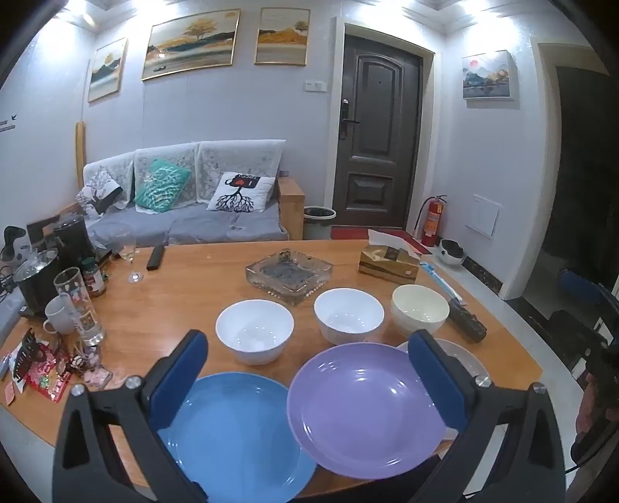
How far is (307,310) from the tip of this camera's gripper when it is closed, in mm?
349

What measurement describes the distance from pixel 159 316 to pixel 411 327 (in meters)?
0.48

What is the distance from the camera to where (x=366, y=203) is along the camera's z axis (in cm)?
224.6

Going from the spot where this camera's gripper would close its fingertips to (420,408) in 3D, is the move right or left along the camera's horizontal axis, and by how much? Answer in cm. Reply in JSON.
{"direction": "right", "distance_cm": 14.6}

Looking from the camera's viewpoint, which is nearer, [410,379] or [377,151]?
[410,379]

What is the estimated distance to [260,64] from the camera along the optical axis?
4.341ft

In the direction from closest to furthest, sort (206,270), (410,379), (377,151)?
1. (410,379)
2. (206,270)
3. (377,151)

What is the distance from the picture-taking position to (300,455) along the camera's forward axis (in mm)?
206

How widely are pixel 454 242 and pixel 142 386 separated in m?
2.16

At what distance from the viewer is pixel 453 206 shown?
5.953 feet

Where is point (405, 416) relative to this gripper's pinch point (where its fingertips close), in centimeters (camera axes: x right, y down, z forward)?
(12.2, 16.2, 10.6)

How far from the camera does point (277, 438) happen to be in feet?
0.75

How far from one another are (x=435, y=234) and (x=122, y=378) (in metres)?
2.38

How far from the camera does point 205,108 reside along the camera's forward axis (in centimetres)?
141.4

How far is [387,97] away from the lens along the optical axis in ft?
5.77

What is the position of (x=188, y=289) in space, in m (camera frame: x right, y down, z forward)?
(-0.283, 0.064, 0.504)

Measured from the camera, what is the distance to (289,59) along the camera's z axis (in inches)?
52.34

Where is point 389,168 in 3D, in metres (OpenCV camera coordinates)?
(0.788, -0.921, 2.106)

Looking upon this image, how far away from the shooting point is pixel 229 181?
1.51 metres

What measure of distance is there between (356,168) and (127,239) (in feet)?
6.60

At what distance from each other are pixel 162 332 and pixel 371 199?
220.1cm

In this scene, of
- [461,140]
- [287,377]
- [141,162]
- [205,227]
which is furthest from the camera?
[461,140]

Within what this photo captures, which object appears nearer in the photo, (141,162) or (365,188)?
(141,162)

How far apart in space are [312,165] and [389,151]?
835mm

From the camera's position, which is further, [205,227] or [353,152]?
[353,152]

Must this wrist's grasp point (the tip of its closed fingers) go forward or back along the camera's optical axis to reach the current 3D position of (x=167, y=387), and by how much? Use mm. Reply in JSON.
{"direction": "back", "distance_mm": 65}

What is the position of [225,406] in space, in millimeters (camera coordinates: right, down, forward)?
(-111, 194, 260)
